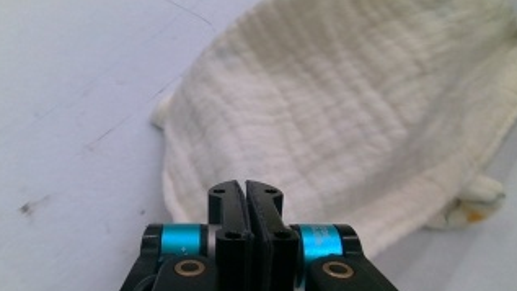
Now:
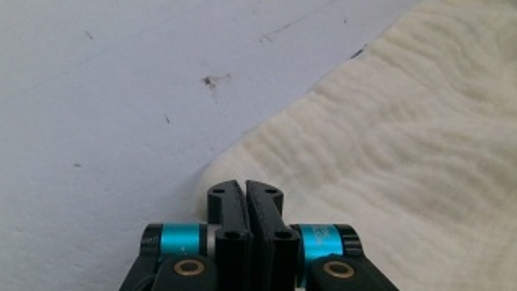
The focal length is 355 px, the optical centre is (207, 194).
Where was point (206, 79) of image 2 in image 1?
[26, 206]
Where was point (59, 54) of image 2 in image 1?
out of view
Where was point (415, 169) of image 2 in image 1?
hidden
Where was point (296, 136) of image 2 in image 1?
[109, 248]
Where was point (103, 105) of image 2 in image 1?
out of view
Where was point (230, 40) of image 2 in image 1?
[54, 158]
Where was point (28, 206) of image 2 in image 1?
out of view
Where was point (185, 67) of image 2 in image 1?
[6, 198]
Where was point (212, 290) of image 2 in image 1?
on the gripper
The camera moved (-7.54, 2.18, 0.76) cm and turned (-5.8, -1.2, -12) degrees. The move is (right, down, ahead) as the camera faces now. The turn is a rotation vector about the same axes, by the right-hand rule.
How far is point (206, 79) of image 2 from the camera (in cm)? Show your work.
In image 1: (26, 206)
Lens distortion: small
With the camera's turn undone = (26, 206) rotated by (5.8, 1.2, 12) degrees = (39, 133)
Shift in x = 39 − 206 = -167 px
Pixels from centre = 39 − 207 = -168 px
Depth = (focal length × move right − pixels from centre × move ahead) / shift = (355 × (-7.54) − (-168) × 0.76) / (-167) = (-2676.7 − (-127.68)) / (-167) = -2549.02 / (-167) = 15.3 cm
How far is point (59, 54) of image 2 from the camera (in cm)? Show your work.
In image 1: out of view, so can't triangulate
Depth ≈ 14.9 cm
